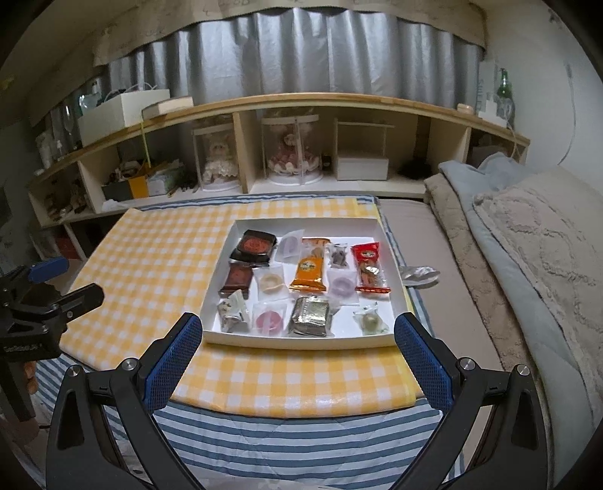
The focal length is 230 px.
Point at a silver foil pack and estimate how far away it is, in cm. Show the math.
Location: (312, 316)
Edge pixels: (291, 313), (330, 318)
Apparent size = sqrt((330 - 291)**2 + (318 - 313)**2) = 39 px
Actual size ~ 5.7 cm
Depth = focal length * actual size / apparent size = 230 * 5.7 / 39 = 33.6 cm
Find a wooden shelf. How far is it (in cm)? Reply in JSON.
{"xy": [301, 101], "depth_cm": 50.4}
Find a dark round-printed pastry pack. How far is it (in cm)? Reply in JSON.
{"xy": [253, 245], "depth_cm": 45.3}
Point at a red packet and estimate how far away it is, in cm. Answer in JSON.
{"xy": [369, 265], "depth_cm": 40.6}
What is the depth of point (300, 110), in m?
0.597
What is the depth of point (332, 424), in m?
0.226
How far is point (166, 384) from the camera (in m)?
0.067
